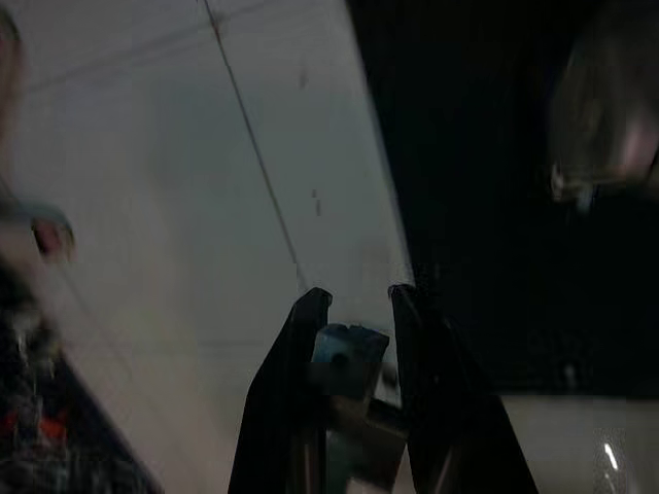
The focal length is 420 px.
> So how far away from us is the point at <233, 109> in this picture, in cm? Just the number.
57.6
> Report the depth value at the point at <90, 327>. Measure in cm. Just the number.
92.4
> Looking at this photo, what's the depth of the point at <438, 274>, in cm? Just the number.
61.8
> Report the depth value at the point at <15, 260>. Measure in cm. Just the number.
86.4
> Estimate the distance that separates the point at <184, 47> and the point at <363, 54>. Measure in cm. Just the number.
24.2
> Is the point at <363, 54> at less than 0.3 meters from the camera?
No
